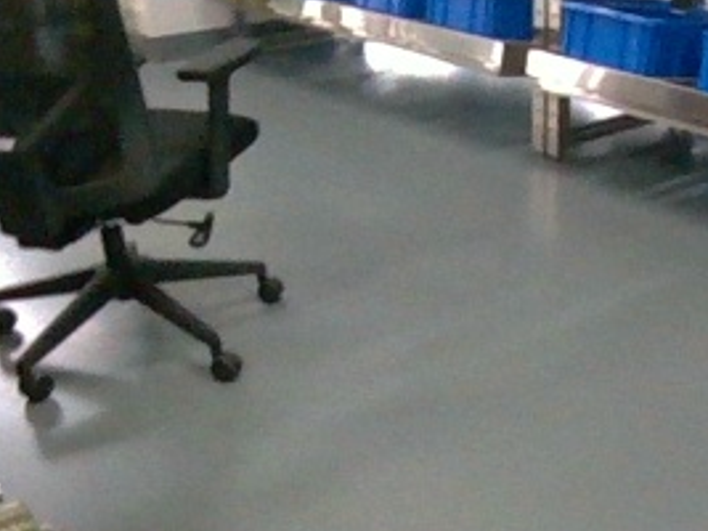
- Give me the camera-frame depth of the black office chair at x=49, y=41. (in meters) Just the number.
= 1.97
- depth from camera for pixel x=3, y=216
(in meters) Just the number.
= 2.08
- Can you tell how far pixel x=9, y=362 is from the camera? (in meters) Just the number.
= 2.34
